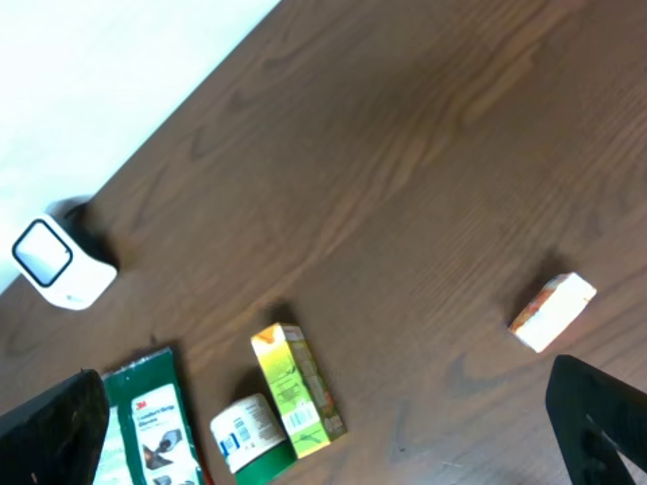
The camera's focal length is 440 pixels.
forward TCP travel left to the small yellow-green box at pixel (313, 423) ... 24.6 centimeters
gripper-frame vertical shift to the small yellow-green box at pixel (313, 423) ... 27.3 centimeters down
